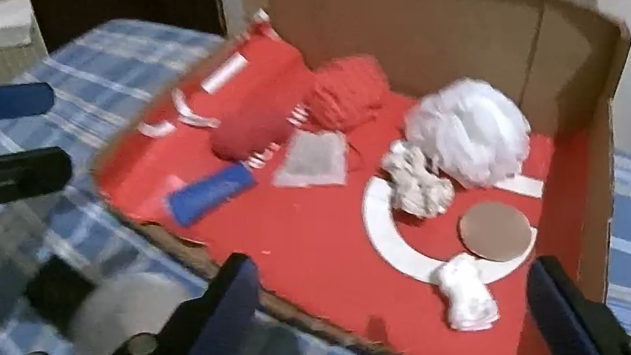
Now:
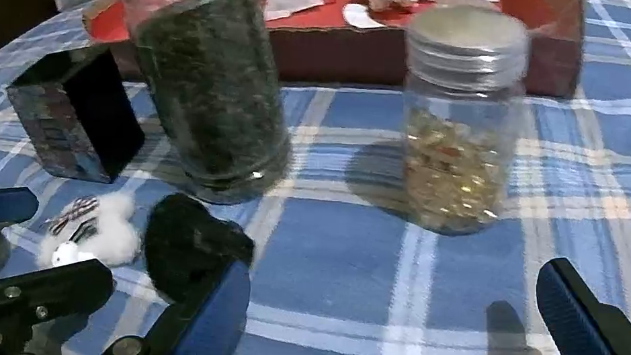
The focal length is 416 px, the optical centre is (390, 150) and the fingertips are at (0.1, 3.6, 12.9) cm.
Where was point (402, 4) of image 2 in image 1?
[425, 220]
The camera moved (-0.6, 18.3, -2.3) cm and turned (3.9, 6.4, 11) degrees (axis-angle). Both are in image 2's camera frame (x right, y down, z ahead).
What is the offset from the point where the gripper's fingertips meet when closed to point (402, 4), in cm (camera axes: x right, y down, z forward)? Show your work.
In image 1: (425, 220)
Lens distortion: small
Corrected for the turn = (425, 220) rotated by (-3.9, -6.4, -11) degrees = (394, 245)
Parallax in y = 245 − 4 = 241 px
Pixels from centre = 245 − 150 = 95 px
Depth = (focal length × move down − pixels from centre × move ahead) / parallax = (416 × 18.3 − 95 × (-2.3)) / 241 = (7612.8 − (-218.5)) / 241 = 7831.3 / 241 = 32.5 cm
Right of the camera ≈ 0.9 cm
Down from the camera ≈ -11.9 cm
From the fingertips = (right, down, depth) − fingertips = (0.9, -11.9, 32.5) − (0.1, 3.6, 12.9) = (0.8, -15.5, 19.6) cm
Between the fingers? no
